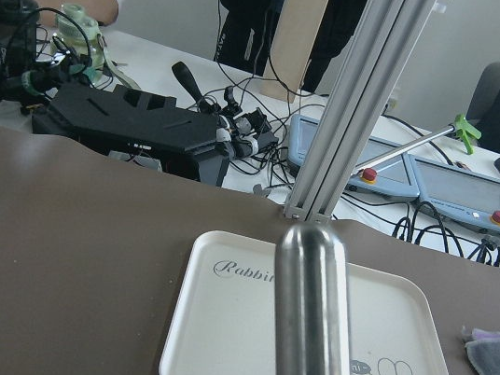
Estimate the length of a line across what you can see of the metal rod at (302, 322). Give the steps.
True size ≈ 1.8 cm
Edges: (276, 323), (347, 322)
Size in the image = √((347 - 276)² + (323 - 322)²) = 71 px
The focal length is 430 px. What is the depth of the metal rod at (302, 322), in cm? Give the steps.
Distance from the camera = focal length × true size / size in the image = 430 × 1.8 / 71 = 10.9 cm
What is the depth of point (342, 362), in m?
0.107
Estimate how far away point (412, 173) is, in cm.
100.0
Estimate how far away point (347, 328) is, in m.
0.113
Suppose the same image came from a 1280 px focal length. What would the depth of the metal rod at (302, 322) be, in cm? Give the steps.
Distance from the camera = focal length × true size / size in the image = 1280 × 1.8 / 71 = 32.5 cm
